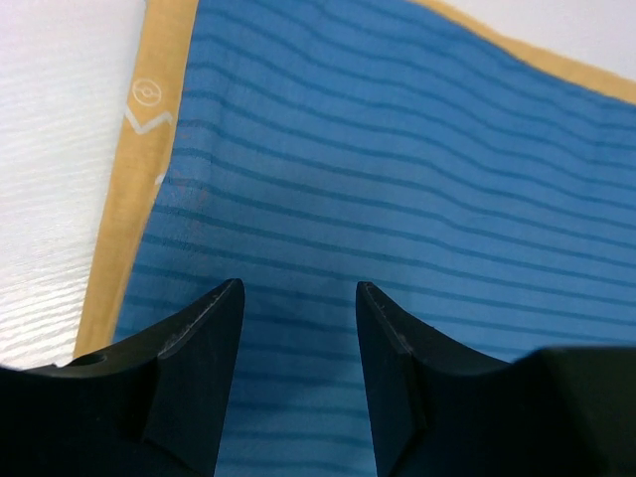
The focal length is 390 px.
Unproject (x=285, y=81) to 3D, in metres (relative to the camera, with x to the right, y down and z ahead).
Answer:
(-0.012, -0.070, 0.167)

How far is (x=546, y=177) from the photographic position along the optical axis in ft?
0.704

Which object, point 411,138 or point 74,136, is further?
point 411,138

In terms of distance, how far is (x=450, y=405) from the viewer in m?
0.051

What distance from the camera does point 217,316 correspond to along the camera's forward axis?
0.113 m

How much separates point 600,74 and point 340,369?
0.791 ft

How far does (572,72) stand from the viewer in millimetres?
230

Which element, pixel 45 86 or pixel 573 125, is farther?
pixel 573 125

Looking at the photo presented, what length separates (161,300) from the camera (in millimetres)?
144

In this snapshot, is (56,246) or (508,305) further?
(508,305)

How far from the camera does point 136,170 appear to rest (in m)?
0.147

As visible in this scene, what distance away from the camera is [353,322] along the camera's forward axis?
171mm

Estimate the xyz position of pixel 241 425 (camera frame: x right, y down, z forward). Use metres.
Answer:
(-0.028, 0.071, 0.152)

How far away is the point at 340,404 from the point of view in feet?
0.546

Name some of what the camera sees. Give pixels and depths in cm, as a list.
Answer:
- striped cloth (397, 149): 18.4 cm

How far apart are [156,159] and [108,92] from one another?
0.104 feet

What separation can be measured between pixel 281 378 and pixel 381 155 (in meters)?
0.108

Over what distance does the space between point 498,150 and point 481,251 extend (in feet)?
0.183
